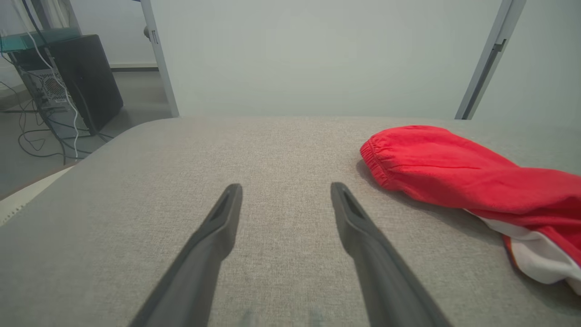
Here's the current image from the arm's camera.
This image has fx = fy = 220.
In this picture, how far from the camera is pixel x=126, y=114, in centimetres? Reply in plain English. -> Looking through the camera, pixel x=126, y=114 is about 141 cm away.
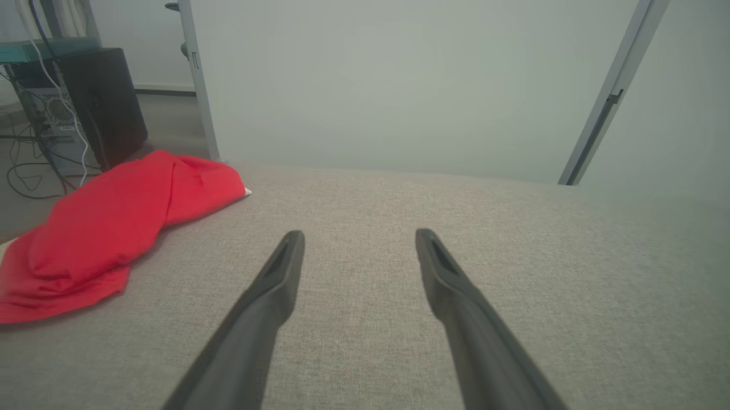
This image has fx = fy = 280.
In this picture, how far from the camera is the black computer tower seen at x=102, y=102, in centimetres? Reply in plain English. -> Looking through the camera, the black computer tower seen at x=102, y=102 is about 106 cm away.
